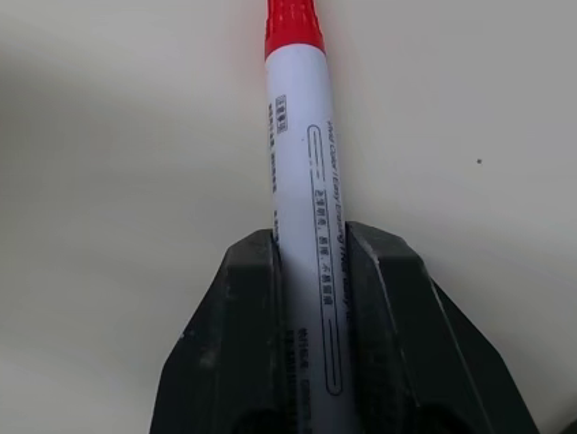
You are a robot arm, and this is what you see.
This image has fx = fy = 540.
Between the surface at (208,98) and the surface at (557,412), the greater distance from the camera belongs to the surface at (208,98).
The image puts the slim white-barrelled red marker at (308,255) at a depth of 9 centimetres.
In camera coordinates, the surface at (422,370) has a depth of 6 centimetres.
In the comparison between the surface at (191,366) and the surface at (164,210), the closer to the camera is the surface at (191,366).
